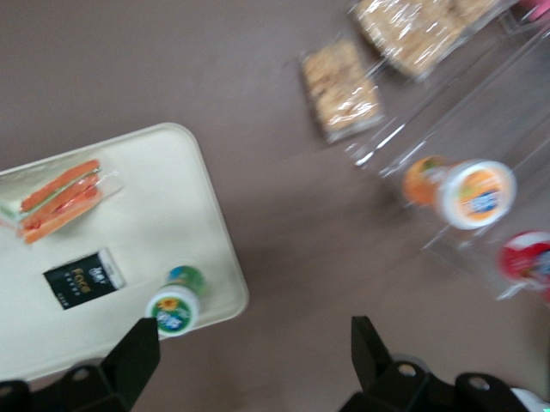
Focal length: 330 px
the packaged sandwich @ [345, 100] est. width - 3 inches
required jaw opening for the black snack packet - 2 inches
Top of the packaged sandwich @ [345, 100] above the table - 2 inches
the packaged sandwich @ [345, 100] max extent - 4 inches
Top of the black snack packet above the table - 1 inch
